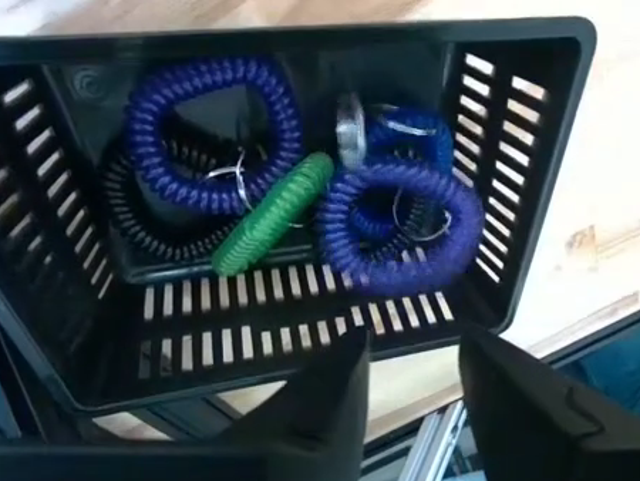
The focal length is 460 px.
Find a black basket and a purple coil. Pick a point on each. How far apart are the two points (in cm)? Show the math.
Black basket: pixel (132, 340), depth ≈ 16.1 cm
Purple coil: pixel (397, 278), depth ≈ 16.5 cm
Offset in the image plane ≈ 9.6 cm
Depth offset = 16.5 - 16.1 = 0.4 cm
Distance = √(offset in the image plane² + depth offset²) = √(9.6² + 0.4²) = 9.6 cm
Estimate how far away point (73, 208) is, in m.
0.14
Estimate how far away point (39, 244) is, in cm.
12.7
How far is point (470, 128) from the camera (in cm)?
16.2
